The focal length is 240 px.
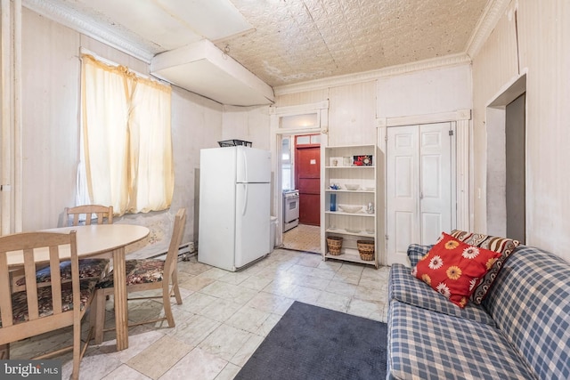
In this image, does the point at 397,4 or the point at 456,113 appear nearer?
the point at 397,4

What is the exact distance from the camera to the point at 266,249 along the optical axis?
3.75 metres

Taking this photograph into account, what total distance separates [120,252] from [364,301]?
225 cm

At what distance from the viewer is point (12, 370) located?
4.32 feet

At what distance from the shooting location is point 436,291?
64.6 inches

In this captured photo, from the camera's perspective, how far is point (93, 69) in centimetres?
244

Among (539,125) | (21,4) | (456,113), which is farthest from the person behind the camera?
(456,113)

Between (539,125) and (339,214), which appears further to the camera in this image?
(339,214)

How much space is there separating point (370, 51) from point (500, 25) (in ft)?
4.08

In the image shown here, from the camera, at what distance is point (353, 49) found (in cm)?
296

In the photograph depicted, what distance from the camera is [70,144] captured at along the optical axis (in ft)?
7.66

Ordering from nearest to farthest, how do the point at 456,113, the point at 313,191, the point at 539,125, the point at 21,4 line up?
the point at 539,125, the point at 21,4, the point at 456,113, the point at 313,191

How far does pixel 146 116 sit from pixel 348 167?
9.30 feet

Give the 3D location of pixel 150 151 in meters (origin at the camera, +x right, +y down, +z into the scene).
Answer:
(-1.73, -0.49, 3.06)

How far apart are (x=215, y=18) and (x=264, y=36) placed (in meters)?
0.57

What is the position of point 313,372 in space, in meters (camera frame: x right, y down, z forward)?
(0.18, 1.18, 1.54)

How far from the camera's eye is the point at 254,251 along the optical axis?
3.45 meters

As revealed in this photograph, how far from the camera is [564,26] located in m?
1.34

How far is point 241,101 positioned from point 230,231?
2296 millimetres

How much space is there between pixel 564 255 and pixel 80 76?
4066 mm

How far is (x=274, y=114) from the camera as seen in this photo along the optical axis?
4188 mm

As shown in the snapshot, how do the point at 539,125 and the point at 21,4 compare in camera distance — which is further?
the point at 21,4

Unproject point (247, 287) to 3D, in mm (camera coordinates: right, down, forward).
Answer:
(-440, 1128, 2756)
